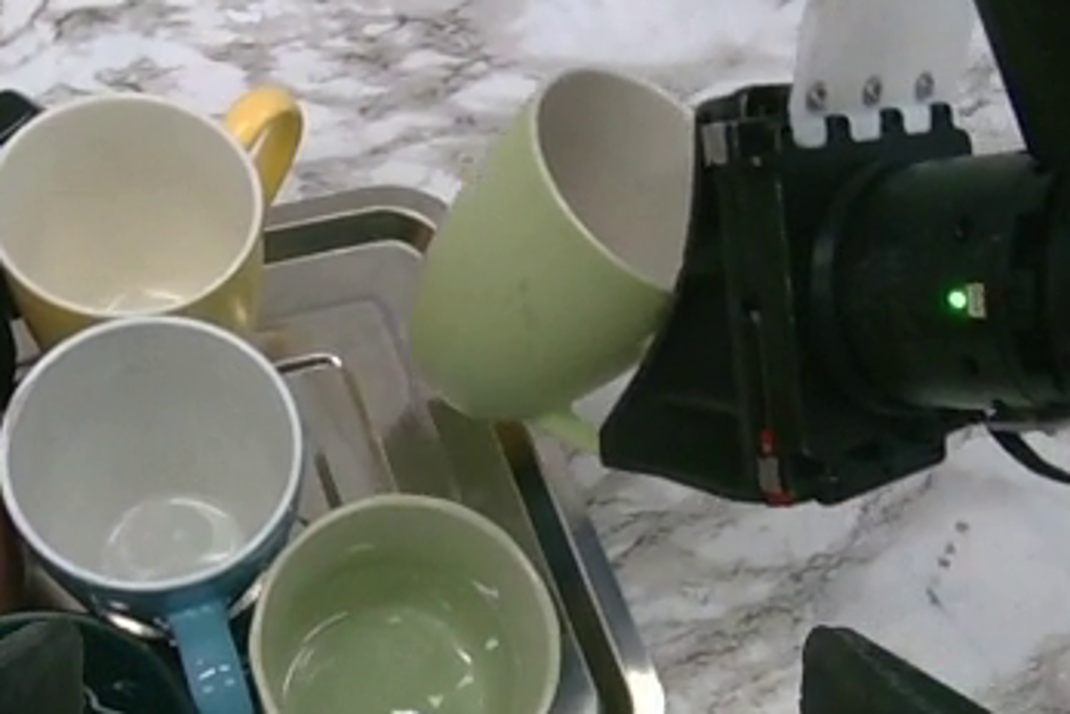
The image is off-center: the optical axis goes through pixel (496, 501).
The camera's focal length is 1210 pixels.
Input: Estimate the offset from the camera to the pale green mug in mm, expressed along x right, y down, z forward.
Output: (18, -70, 325)
